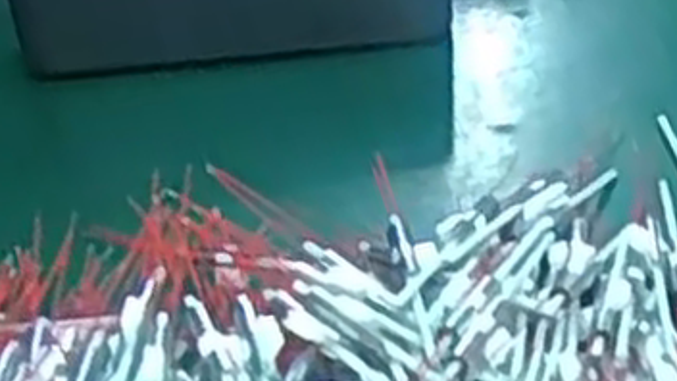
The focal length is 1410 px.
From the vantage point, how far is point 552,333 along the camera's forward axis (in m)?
0.303

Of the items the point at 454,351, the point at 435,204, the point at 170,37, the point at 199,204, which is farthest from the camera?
the point at 170,37

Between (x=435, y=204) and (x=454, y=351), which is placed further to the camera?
(x=435, y=204)

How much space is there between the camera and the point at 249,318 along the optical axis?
287 millimetres

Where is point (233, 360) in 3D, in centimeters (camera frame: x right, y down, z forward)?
(-2.1, 3.4, 28.5)

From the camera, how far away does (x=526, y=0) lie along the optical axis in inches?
17.65

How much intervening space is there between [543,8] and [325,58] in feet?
0.237

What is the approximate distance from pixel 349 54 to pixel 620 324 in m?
0.162

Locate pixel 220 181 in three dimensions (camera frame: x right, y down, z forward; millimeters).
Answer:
(-27, -2, 328)

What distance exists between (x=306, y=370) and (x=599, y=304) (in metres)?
0.064

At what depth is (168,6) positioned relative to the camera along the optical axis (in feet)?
1.371

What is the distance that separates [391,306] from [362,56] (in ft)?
0.484

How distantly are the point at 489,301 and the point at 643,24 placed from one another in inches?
6.30

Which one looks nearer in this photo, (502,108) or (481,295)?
(481,295)

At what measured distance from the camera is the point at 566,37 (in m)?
0.429

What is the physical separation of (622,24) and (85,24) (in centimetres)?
16.2

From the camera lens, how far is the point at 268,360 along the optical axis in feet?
0.918

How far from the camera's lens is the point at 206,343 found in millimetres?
289

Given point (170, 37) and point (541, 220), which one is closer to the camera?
point (541, 220)

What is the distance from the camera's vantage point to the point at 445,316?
0.297m

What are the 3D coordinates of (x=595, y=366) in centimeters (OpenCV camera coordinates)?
(5.3, 3.6, 28.8)

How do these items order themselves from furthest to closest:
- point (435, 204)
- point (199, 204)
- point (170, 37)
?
point (170, 37) → point (435, 204) → point (199, 204)

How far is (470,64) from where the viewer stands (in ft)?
1.368
